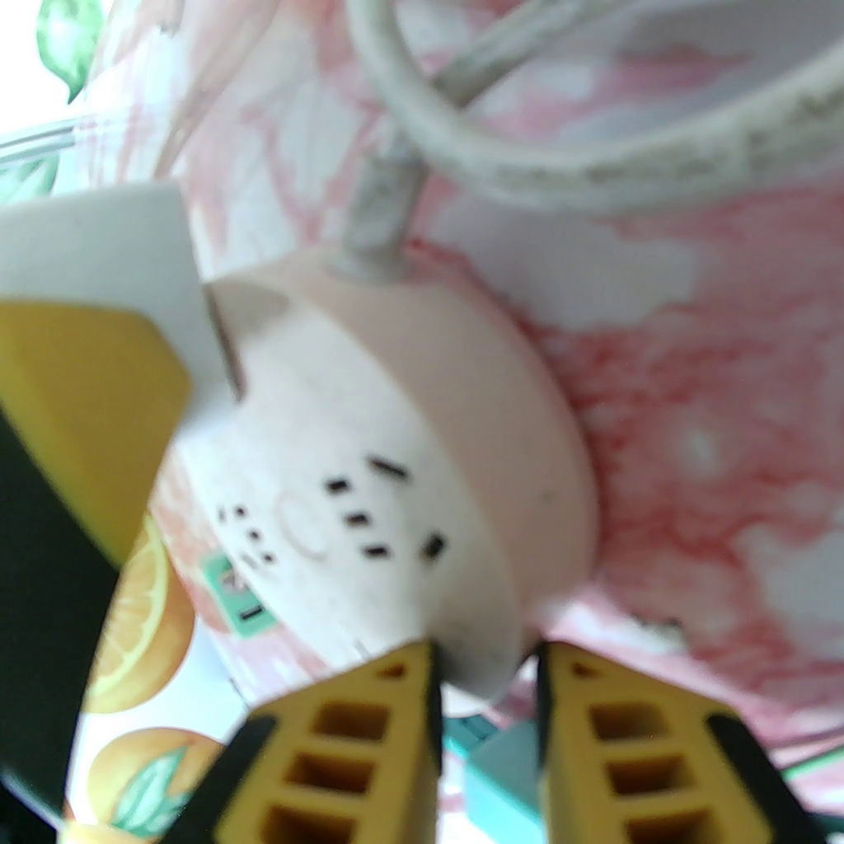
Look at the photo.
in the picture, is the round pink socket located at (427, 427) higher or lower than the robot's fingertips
higher
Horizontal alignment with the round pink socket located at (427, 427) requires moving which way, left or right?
left
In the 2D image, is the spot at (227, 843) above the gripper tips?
no
